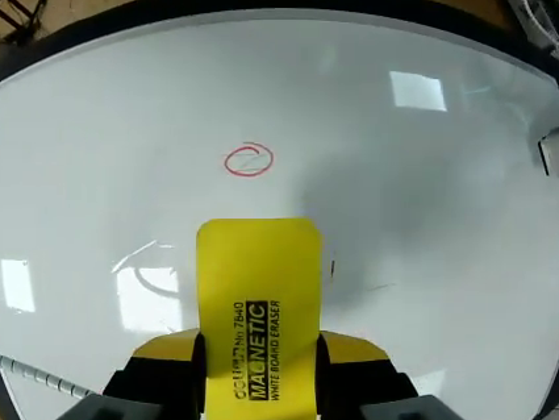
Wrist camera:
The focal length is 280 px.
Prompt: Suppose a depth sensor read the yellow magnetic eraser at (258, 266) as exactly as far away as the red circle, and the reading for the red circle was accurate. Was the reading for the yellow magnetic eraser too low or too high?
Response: too high

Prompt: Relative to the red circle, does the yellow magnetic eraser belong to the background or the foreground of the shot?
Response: the foreground

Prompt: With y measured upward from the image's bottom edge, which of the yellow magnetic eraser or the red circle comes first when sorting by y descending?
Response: the red circle

